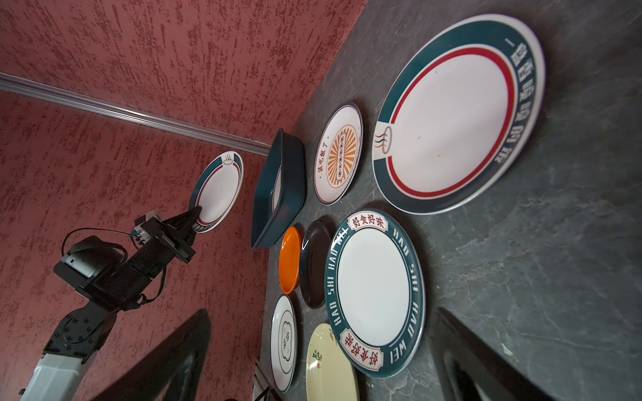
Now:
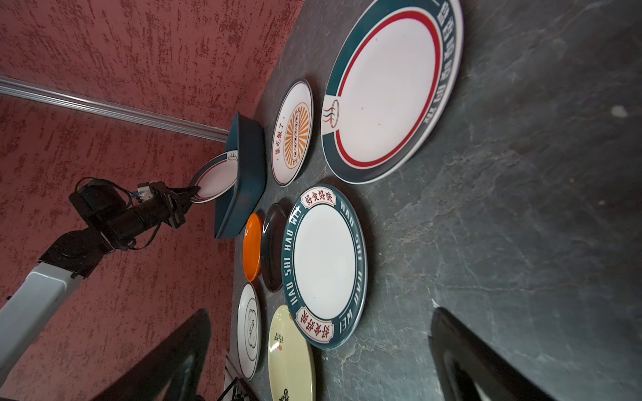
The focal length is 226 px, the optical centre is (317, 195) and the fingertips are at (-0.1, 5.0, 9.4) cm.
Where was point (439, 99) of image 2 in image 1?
[514, 140]
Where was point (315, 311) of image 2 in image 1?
[361, 336]
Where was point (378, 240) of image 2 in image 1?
[435, 273]
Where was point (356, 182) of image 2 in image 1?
[413, 212]
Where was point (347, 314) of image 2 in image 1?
[399, 344]
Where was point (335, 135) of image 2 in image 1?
[388, 161]
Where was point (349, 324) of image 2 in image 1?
[403, 356]
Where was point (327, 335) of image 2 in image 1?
[376, 363]
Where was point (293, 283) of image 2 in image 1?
[337, 303]
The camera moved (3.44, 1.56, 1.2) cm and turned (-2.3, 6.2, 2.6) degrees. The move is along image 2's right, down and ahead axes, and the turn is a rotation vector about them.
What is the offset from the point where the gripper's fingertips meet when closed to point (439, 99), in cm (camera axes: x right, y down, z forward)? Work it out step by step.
Same point in image 1: (514, 140)
Lens distortion: small
Corrected for the turn = (514, 140) rotated by (2.3, -6.2, -2.6) degrees = (474, 127)
Disparity in x = 474 - 439 = 35 px
Pixels from centre = 474 - 317 = 157 px
Depth = (focal length * move right - pixels from centre * move ahead) / disparity = (226 * 3.44 - 157 * 1.2) / 35 = (777.44 - 188.4) / 35 = 589.04 / 35 = 16.8 cm
Right of the camera: about 9.1 cm
Down from the camera: about -6.7 cm
Offset = (right, down, depth) - fingertips = (9.1, -6.7, 16.8) - (-0.1, 5.0, 9.4) = (9.2, -11.7, 7.4) cm
Between the fingers? no
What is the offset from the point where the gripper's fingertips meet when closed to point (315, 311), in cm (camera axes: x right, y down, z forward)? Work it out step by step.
Same point in image 1: (361, 336)
Lens distortion: small
Corrected for the turn = (361, 336) rotated by (2.3, -6.2, -2.6) degrees = (341, 320)
Disparity in x = 341 - 315 = 26 px
Pixels from centre = 341 - 317 = 24 px
Depth = (focal length * move right - pixels from centre * move ahead) / disparity = (226 * 3.44 - 24 * 1.2) / 26 = (777.44 - 28.8) / 26 = 748.64 / 26 = 28.8 cm
Right of the camera: about -0.2 cm
Down from the camera: about 14.0 cm
Offset = (right, down, depth) - fingertips = (-0.2, 14.0, 28.8) - (-0.1, 5.0, 9.4) = (-0.1, 9.0, 19.4) cm
Between the fingers? no
